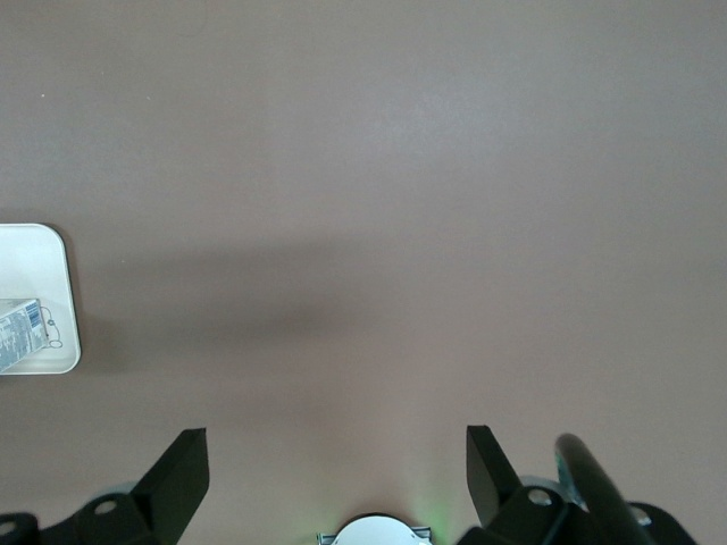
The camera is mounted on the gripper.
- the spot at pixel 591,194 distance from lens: 23.8in
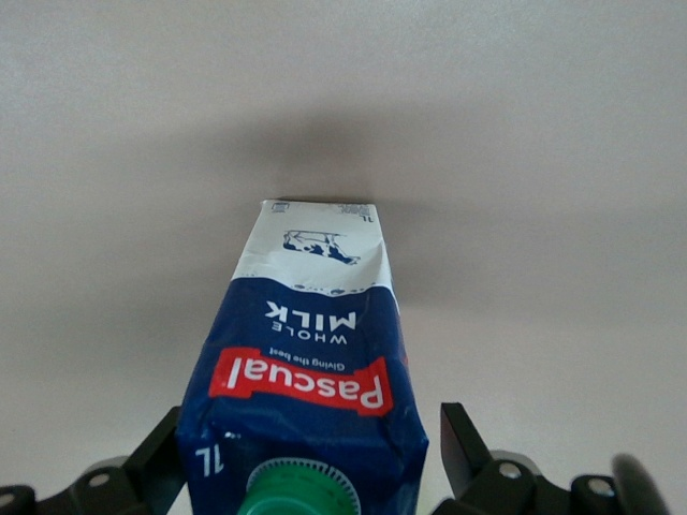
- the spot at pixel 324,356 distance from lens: 5.5in
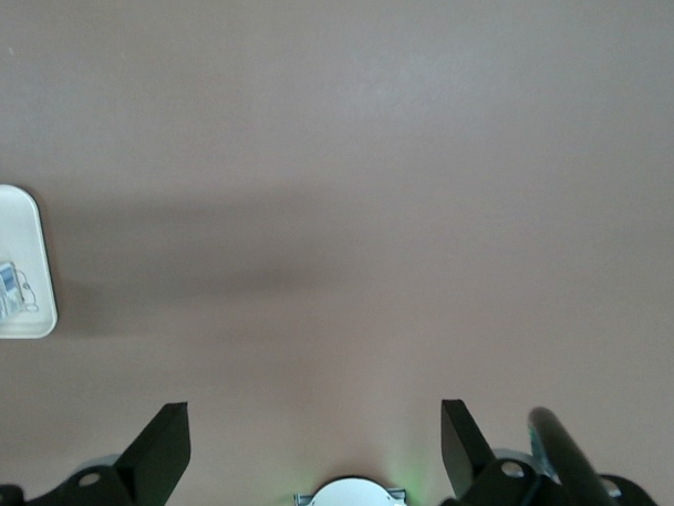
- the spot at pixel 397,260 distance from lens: 23.9in
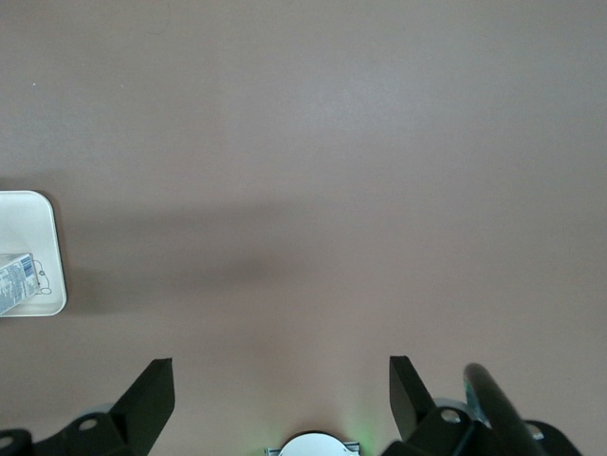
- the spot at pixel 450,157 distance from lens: 23.7in
